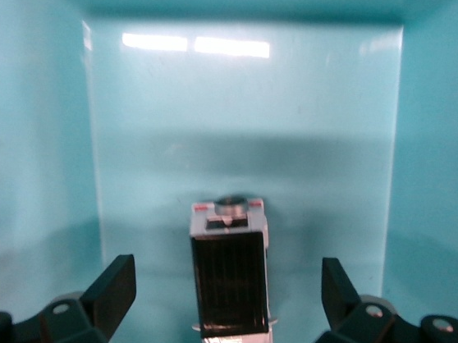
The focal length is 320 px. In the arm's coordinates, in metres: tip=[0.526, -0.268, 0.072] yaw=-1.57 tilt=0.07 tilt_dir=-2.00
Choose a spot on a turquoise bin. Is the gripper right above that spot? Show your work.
Turquoise bin: at (37, 116)
Going straight down, the gripper lands at: (231, 247)
Gap right in the picture ≈ -0.101 m
Gap up in the picture ≈ 0.077 m
Picture right, in the arm's axes = (cos(yaw), sin(yaw)) = (cos(-1.57), sin(-1.57)) = (0.001, -1.000)
Picture up, in the arm's axes = (-sin(yaw), cos(yaw)) = (1.000, 0.001)
Move = gap right × picture right + gap up × picture up = -0.101 × (0.001, -1.000) + 0.077 × (1.000, 0.001) = (0.077, 0.101) m
Target = tip + move = (0.526, -0.268) + (0.077, 0.101) = (0.603, -0.167) m
Length of the move = √(0.077² + 0.101²) = 0.127 m
Lined up (within 0.02 m)? 0.127 ≥ 0.02, so no
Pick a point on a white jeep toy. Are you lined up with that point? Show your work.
White jeep toy: at (231, 276)
Going straight down, the gripper lands at: (231, 247)
Gap right in the picture ≈ 0.000 m
Gap up in the picture ≈ -0.018 m
Picture right, in the arm's axes = (cos(yaw), sin(yaw)) = (cos(-1.57), sin(-1.57)) = (0.001, -1.000)
Picture up, in the arm's axes = (-sin(yaw), cos(yaw)) = (1.000, 0.001)
Move = gap right × picture right + gap up × picture up = 0.000 × (0.001, -1.000) + (-0.018) × (1.000, 0.001) = (-0.018, 0.000) m
Target = tip + move = (0.526, -0.268) + (-0.018, 0.000) = (0.508, -0.268) m
Length of the move = √((-0.018)² + 0.000²) = 0.018 m
Lined up (within 0.02 m)? 0.018 < 0.02, so yes
